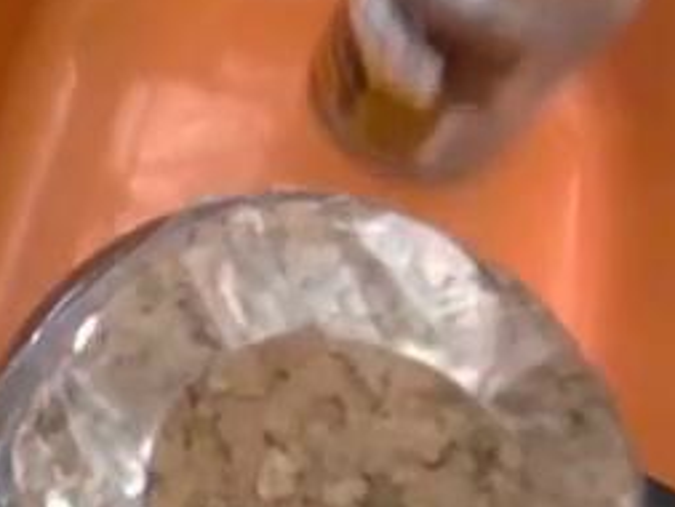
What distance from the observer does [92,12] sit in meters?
0.183

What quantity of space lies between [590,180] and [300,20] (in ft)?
0.236

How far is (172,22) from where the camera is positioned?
7.46 inches

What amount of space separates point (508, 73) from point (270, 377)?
0.109m

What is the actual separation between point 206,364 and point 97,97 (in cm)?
13.2

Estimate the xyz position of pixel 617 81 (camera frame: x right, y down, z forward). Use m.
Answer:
(0.057, -0.036, 0.199)

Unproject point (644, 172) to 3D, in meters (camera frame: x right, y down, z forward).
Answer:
(0.060, -0.017, 0.194)

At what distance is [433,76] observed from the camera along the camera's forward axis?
161mm

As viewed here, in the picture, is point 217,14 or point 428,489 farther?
point 217,14

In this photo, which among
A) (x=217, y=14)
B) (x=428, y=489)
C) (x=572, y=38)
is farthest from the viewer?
(x=217, y=14)

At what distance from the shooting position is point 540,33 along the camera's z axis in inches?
5.91

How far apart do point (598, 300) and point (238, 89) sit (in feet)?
0.284

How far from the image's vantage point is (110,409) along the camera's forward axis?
0.198 feet

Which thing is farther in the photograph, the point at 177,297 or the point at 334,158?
the point at 334,158

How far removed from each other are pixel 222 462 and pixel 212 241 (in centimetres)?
1.7

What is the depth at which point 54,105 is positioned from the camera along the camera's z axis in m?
0.176

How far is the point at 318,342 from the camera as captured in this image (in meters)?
0.065

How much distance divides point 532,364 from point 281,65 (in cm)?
13.7

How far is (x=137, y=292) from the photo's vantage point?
0.064 metres

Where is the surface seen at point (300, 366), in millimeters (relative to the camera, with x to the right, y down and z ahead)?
(-3, 8, 63)

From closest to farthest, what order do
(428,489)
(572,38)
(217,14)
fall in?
(428,489), (572,38), (217,14)

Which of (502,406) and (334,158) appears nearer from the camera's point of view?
(502,406)

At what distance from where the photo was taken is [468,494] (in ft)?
0.208
